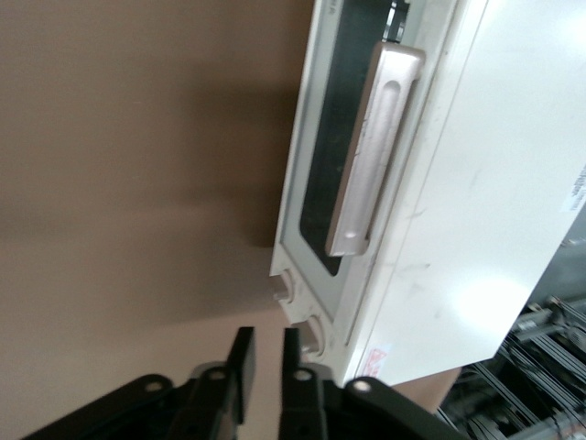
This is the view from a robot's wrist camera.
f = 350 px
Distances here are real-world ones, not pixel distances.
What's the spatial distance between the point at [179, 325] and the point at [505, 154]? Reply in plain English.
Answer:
Measured point to point, the point at [179, 325] and the point at [505, 154] are 409 millimeters apart.
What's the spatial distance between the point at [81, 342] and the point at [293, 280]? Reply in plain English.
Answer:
Measured point to point, the point at [81, 342] and the point at [293, 280] are 263 millimeters apart.
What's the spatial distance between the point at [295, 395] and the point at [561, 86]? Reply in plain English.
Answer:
Measured point to point, the point at [295, 395] and the point at [561, 86] are 245 millimeters apart.
